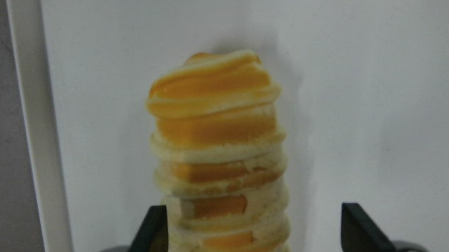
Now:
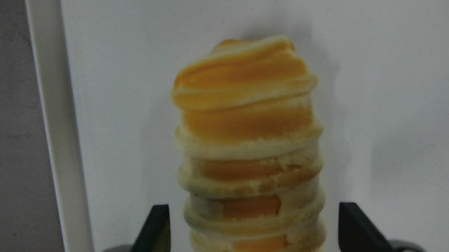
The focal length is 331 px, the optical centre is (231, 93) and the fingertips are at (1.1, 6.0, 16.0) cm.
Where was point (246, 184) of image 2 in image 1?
[215, 185]
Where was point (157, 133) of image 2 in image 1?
[134, 138]
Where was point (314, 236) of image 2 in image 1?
[279, 232]
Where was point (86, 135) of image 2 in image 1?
[66, 140]
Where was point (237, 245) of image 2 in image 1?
[207, 241]
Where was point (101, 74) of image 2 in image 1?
[81, 82]
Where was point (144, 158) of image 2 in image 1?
[121, 161]
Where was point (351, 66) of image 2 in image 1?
[312, 76]
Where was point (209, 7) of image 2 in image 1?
[183, 22]
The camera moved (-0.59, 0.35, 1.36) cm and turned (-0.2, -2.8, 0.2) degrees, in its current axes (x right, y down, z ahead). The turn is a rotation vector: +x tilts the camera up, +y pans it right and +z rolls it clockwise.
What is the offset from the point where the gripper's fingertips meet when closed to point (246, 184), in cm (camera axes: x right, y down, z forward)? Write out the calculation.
Match in image 1: (215, 185)
Lens distortion: small
Without the rotation = (215, 185) rotated by (0.2, 2.8, -0.2) degrees = (232, 184)
Disparity in x = 232 - 246 = -14 px
Pixels from centre = 232 - 231 = 1 px
Depth = (focal length * move right - pixels from centre * move ahead) / disparity = (331 * (-0.59) - 1 * 1.36) / (-14) = (-195.29 - 1.36) / (-14) = -196.65 / (-14) = 14.0 cm
Right of the camera = (x - centre x) * depth / focal length = (246 - 231) * 14.0 / 331 = 0.6 cm
Down from the camera = (y - centre y) * depth / focal length = (184 - 93) * 14.0 / 331 = 3.8 cm
Offset = (right, down, depth) - fingertips = (0.6, 3.8, 14.0) - (1.1, 6.0, 16.0) = (-0.5, -2.2, -2.0) cm
Would the fingertips close on that exact spot? no
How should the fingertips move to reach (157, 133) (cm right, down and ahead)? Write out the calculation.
Match in image 1: (134, 138)
Lens distortion: small
Without the rotation = (134, 138) rotated by (0.2, 2.8, -0.2) degrees = (152, 137)
Disparity in x = 152 - 157 = -5 px, too small to triangulate
Depth by eye ~ 17.7 cm
Right of the camera = (x - centre x) * depth / focal length = (157 - 231) * 17.7 / 331 = -4.0 cm
Down from the camera = (y - centre y) * depth / focal length = (133 - 93) * 17.7 / 331 = 2.1 cm
Offset = (right, down, depth) - fingertips = (-4.0, 2.1, 17.7) - (1.1, 6.0, 16.0) = (-5.1, -3.9, 1.7) cm
Would the fingertips close on that exact spot? no
